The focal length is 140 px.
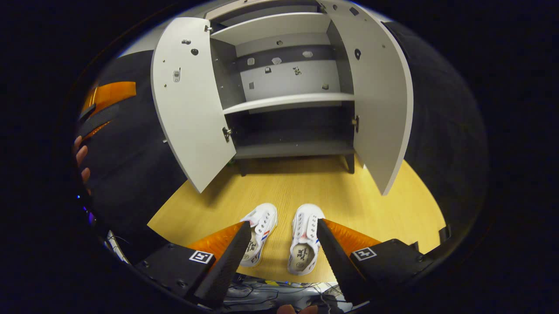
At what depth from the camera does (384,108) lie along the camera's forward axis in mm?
210

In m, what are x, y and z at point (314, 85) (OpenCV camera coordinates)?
(0.168, -0.423, 0.586)

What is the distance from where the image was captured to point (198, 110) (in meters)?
0.334

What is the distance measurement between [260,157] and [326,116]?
440 millimetres

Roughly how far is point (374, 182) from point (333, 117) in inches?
17.38

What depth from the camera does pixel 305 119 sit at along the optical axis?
2.363 ft

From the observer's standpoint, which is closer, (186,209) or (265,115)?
(186,209)

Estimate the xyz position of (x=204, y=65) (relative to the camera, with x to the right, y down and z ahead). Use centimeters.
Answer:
(-25.4, -36.0, 31.1)

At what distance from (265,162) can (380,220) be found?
0.577 metres

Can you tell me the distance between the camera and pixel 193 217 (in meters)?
0.425

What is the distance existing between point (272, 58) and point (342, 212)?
2.680 ft

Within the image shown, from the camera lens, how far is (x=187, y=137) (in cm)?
30.5

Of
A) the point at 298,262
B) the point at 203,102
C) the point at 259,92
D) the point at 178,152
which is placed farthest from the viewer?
the point at 259,92

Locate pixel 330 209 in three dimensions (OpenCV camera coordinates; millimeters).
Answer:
(158, 174, 391)

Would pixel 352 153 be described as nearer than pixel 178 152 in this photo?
No

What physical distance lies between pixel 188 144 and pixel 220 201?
297 mm

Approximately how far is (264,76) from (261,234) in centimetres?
75.7

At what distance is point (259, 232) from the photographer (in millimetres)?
289

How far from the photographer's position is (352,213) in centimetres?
35.9

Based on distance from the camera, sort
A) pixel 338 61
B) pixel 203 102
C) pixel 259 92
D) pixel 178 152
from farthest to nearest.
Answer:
pixel 259 92, pixel 338 61, pixel 203 102, pixel 178 152

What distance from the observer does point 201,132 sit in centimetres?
36.1

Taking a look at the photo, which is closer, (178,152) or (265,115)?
(178,152)

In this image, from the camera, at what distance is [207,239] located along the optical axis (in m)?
0.097
